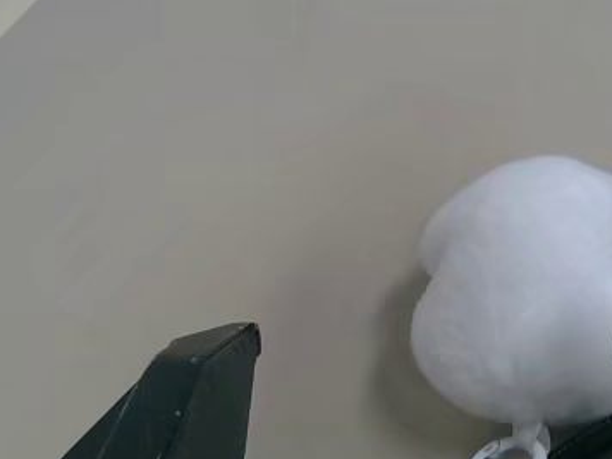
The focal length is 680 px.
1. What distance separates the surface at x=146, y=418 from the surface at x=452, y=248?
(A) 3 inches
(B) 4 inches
B
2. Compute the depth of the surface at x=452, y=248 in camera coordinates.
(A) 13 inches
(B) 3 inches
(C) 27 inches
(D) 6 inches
D
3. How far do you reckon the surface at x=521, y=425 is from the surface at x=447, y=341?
1 inch
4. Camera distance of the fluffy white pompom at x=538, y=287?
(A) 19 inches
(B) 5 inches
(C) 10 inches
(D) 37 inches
B
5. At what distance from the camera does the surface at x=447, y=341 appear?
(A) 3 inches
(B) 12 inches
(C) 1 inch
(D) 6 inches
D
